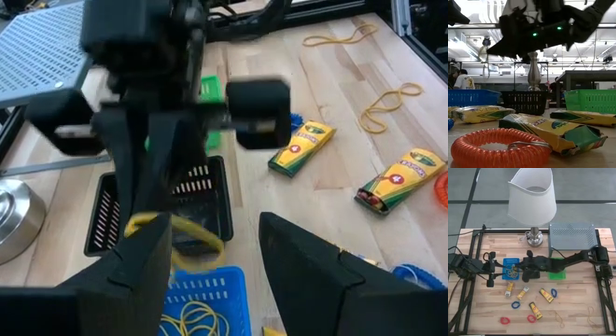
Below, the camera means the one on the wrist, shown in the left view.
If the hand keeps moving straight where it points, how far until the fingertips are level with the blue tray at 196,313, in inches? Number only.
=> 5.2
